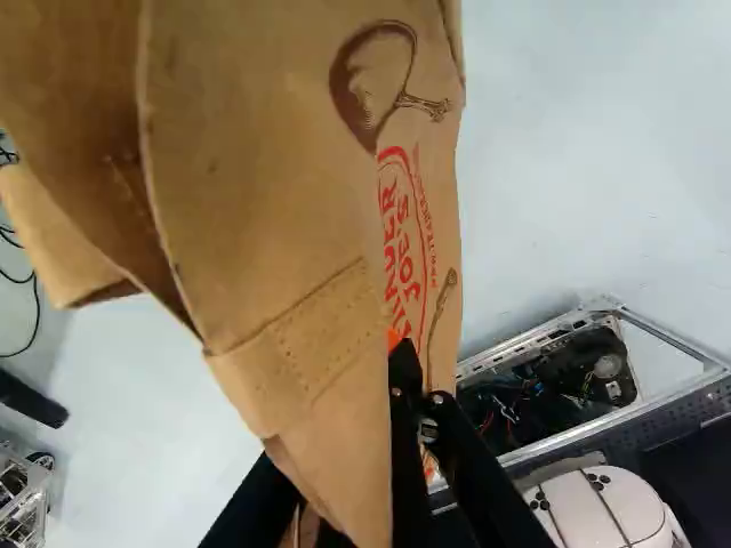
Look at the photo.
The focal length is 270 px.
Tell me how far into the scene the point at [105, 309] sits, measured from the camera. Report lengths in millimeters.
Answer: approx. 719mm
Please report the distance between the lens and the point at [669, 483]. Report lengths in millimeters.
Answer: approx. 323mm
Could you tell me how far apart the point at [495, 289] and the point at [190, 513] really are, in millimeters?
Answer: approx. 1291mm
